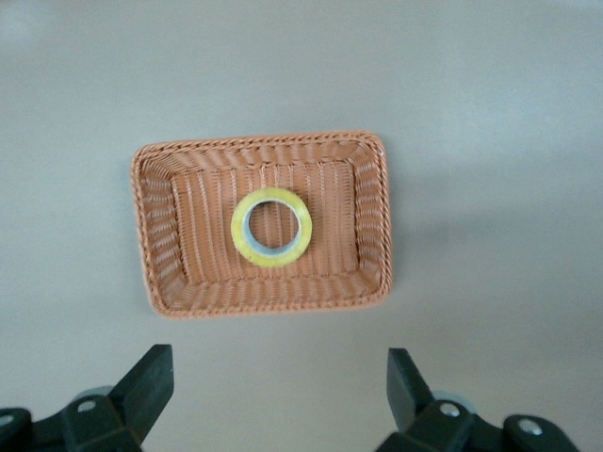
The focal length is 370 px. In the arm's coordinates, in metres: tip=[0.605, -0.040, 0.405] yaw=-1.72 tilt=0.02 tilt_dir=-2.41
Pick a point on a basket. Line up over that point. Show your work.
Basket: at (155, 235)
Where the gripper would land: (293, 249)
Offset right in the picture ≈ -0.195 m
Offset up in the picture ≈ 0.021 m
Picture right, in the arm's axes = (cos(yaw), sin(yaw)) = (cos(-1.72), sin(-1.72)) = (-0.149, -0.989)
Picture up, in the arm's axes = (-sin(yaw), cos(yaw)) = (0.989, -0.149)
Move = offset right × picture right + offset up × picture up = -0.195 × (-0.149, -0.989) + 0.021 × (0.989, -0.149) = (0.050, 0.190) m
Target = tip + move = (0.605, -0.040) + (0.050, 0.190) = (0.655, 0.150) m
Length of the move = √(0.050² + 0.190²) = 0.196 m
Lined up already (within 0.02 m)? 0.196 ≥ 0.02, so no
